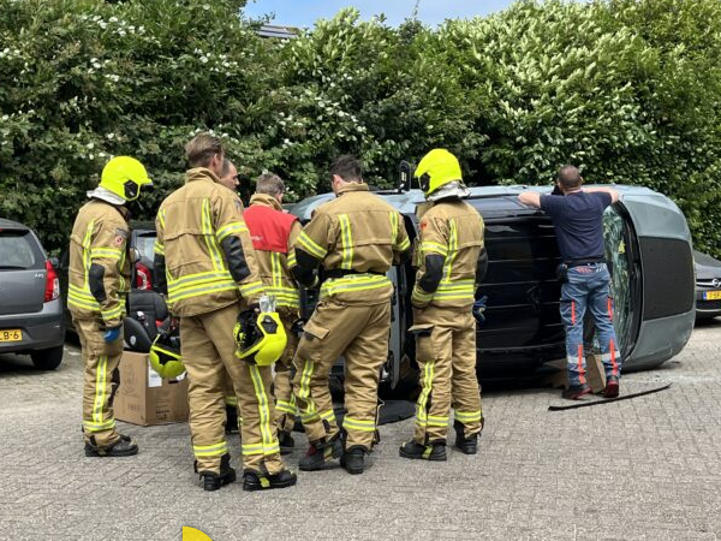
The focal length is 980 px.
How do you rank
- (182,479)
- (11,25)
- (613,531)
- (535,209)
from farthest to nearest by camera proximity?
(11,25) > (535,209) > (182,479) > (613,531)

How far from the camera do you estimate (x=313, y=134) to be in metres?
13.8

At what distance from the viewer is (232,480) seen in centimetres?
585

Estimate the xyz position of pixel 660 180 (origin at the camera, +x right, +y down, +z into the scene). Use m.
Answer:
(5.39, -1.61, 17.55)

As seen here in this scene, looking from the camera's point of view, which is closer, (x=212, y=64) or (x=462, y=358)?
(x=462, y=358)

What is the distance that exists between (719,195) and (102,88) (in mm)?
11689

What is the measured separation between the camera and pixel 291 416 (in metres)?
6.90

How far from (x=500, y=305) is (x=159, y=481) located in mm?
3492

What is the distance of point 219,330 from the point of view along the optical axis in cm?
566

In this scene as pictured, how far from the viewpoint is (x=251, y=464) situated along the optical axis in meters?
5.72

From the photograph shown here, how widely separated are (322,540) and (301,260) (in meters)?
1.84

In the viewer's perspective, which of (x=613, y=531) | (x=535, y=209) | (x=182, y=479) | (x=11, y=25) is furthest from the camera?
(x=11, y=25)

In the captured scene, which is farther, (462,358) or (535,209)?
(535,209)

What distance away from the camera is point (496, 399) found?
27.9 feet

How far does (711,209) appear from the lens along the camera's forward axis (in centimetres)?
1855

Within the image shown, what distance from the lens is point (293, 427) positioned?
7276mm

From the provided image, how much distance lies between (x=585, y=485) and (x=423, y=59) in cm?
1042

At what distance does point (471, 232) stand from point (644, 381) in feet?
11.7

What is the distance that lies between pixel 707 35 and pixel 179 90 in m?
12.5

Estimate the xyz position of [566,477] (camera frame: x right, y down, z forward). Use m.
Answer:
(1.24, 1.25, 5.89)

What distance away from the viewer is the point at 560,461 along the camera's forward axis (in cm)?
629

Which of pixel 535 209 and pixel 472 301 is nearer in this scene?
pixel 472 301

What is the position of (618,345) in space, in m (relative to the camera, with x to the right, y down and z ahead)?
(2.34, 0.68, 8.85)
